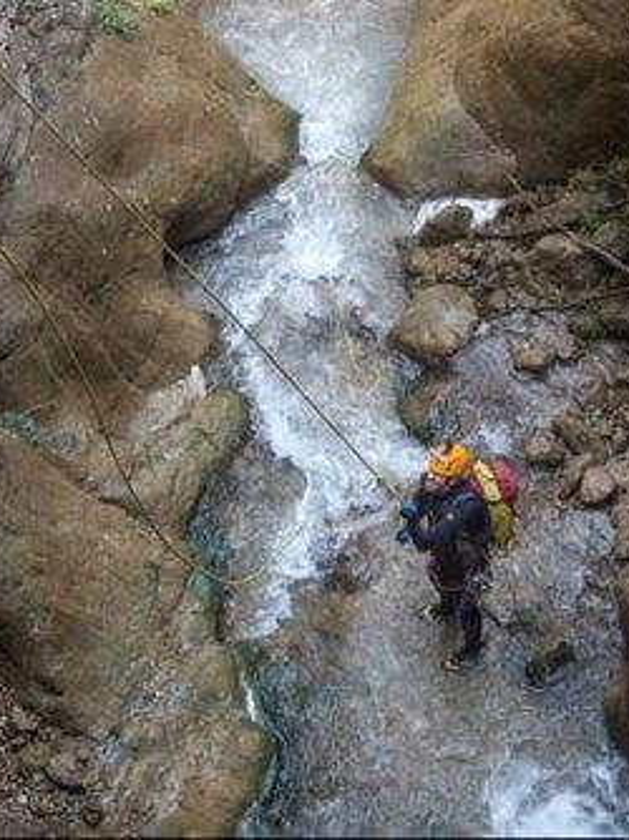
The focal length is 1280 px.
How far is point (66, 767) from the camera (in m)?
8.83
